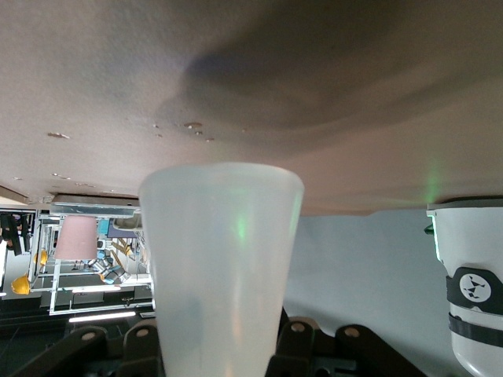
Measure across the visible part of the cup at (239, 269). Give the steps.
Physical size ~ 5.2 cm
Opposite edges: (152, 269), (288, 269)
Apparent size = 288 - 152 = 136 px
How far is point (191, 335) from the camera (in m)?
0.10
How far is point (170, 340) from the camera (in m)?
0.11
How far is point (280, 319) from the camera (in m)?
0.13
